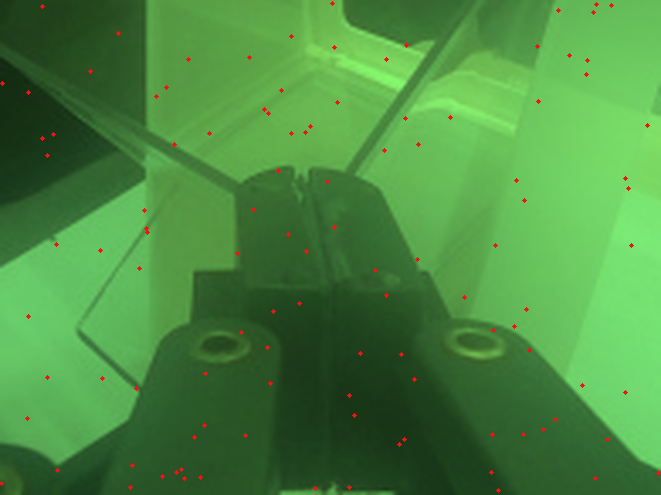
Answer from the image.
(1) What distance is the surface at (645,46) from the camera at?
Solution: I'd estimate 20 cm.
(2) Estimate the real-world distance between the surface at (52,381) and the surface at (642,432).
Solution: ~27 cm
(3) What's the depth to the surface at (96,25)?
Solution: The depth is 22 cm.
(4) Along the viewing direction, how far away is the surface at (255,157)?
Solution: The camera is 27 cm from the surface at (255,157).
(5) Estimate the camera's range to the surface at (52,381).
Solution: 35 cm, roughly.
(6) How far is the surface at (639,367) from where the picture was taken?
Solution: Close to 35 cm.
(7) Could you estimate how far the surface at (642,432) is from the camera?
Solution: It's about 33 cm away.
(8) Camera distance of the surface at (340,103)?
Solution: I'd estimate 29 cm.
